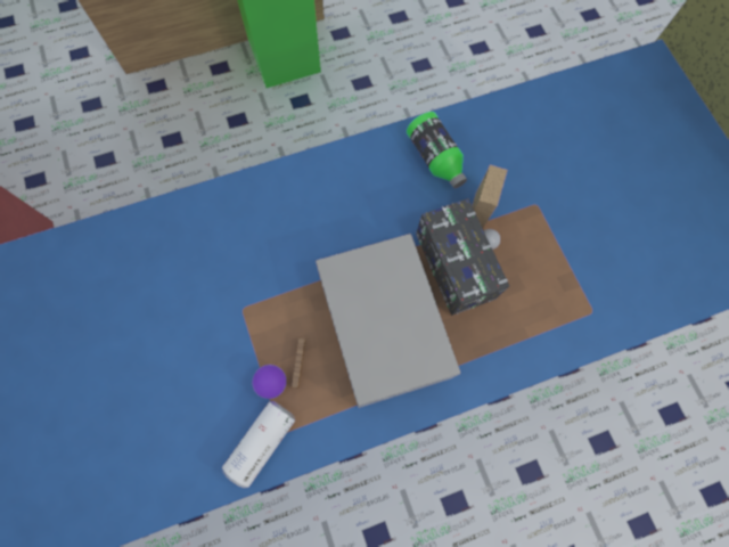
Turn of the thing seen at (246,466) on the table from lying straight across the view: 56 deg
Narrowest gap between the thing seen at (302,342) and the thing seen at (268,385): 10 millimetres
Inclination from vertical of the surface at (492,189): 90 deg
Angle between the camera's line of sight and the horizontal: 73 deg
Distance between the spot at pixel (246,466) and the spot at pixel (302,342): 220 millimetres
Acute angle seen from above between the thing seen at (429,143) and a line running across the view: 62 deg
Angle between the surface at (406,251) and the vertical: 90 deg
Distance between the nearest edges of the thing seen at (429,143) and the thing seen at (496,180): 26 millimetres
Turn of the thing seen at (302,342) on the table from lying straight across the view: 84 deg
